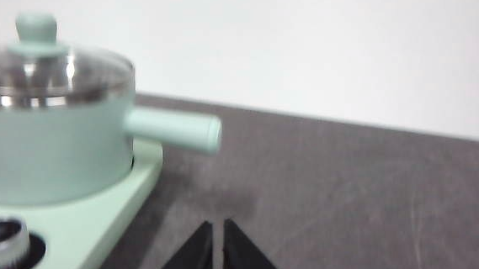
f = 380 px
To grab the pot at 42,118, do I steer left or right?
left

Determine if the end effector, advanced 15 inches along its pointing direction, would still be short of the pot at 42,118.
no

